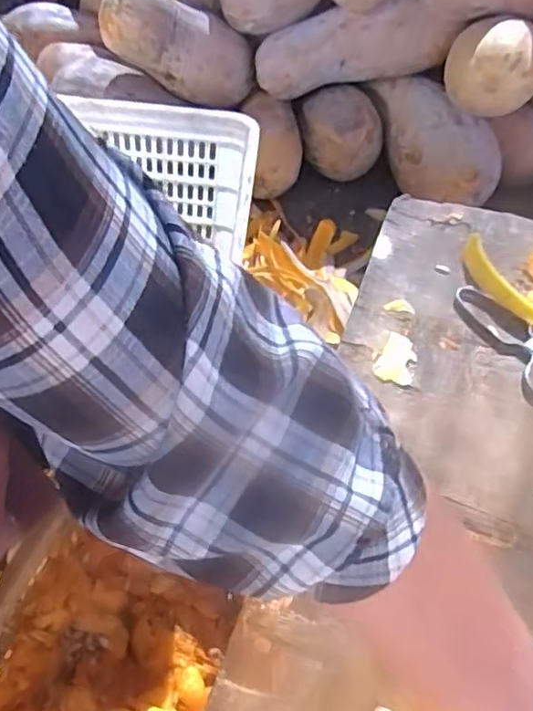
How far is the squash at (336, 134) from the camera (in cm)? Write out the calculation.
Edge pixels: (340, 85), (340, 182)
Physical size ~ 18.4 cm
Size in the image = 182 - 85 = 97 px
Focal length ~ 630 px
Depth = focal length * physical size / size in the image = 630 * 18.4 / 97 = 119.5 cm
